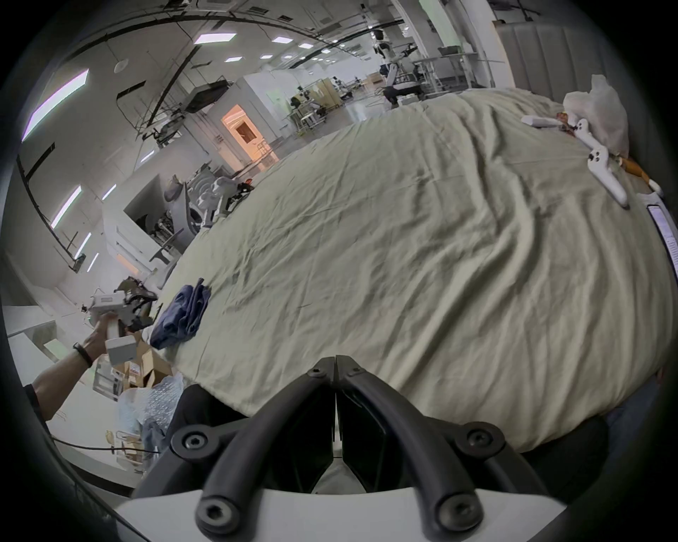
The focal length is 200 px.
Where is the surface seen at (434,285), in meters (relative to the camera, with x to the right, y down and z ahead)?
(0.099, 0.014, 0.195)

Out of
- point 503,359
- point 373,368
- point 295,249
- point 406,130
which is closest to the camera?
point 503,359

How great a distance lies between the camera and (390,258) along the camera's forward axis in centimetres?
24.3

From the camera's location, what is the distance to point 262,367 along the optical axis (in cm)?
23.2

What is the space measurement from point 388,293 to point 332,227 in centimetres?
17.3

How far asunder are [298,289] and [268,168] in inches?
41.58

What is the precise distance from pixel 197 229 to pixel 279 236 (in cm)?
154.4

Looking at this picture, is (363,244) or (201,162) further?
(201,162)

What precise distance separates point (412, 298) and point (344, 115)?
5.216 metres

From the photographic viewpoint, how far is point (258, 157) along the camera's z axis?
5988mm

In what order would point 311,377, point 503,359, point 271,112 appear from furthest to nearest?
point 271,112
point 503,359
point 311,377

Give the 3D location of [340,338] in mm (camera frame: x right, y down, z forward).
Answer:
(1, 73, 210)

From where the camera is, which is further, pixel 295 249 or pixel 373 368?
pixel 295 249

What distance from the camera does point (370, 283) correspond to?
23.5 centimetres

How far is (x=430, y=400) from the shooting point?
0.438 ft

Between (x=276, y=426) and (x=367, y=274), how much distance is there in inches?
8.21

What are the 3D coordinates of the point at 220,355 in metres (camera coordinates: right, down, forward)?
(-0.203, 0.143, 0.285)

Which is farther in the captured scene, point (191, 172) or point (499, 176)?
point (191, 172)

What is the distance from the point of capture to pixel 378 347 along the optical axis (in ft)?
0.608

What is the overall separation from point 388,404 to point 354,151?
62.1 centimetres

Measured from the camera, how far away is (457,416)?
0.114m

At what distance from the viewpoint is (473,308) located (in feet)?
0.525

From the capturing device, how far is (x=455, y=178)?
26.9 cm
